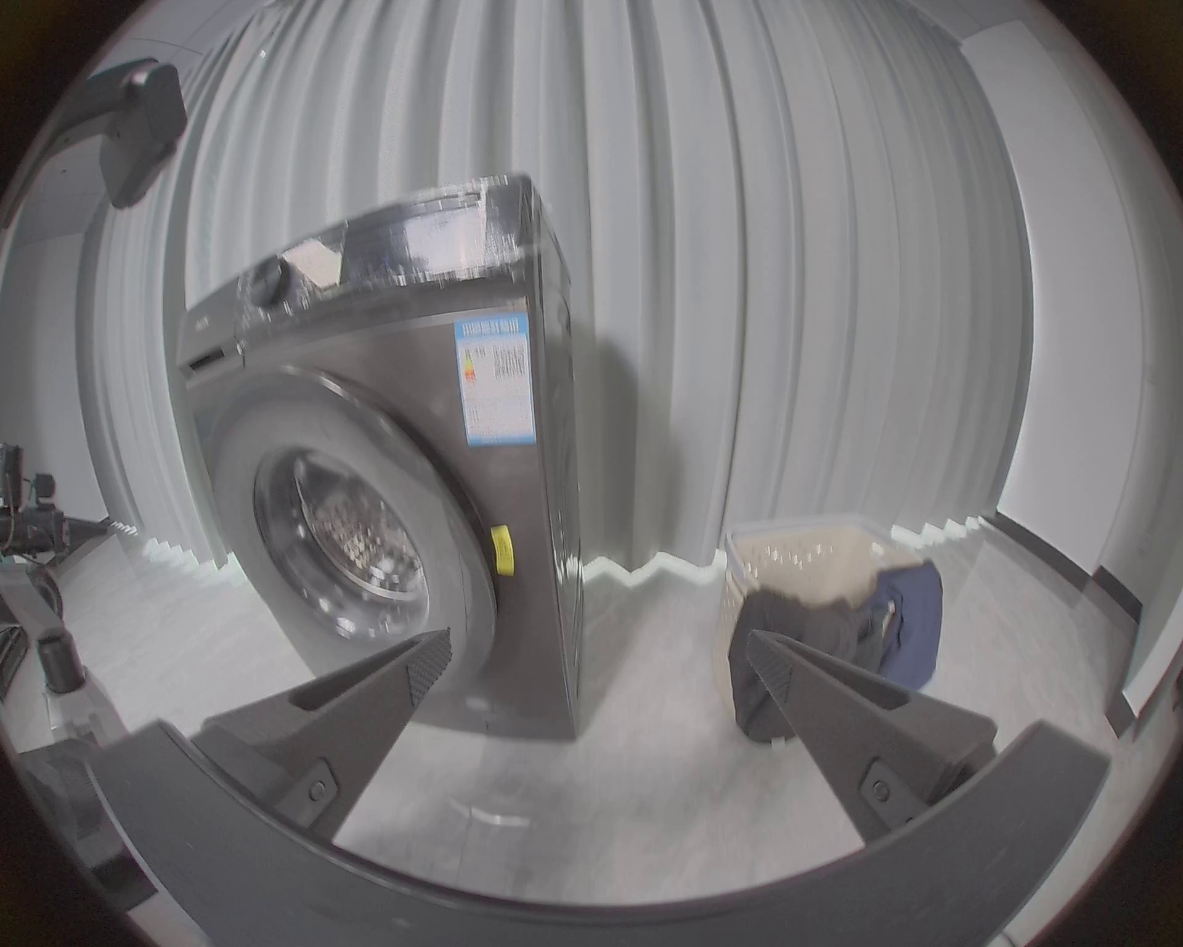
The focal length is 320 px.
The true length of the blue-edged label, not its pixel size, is 11.6 cm.
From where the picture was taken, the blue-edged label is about 25.8 cm away.
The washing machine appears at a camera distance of 27.1 cm.
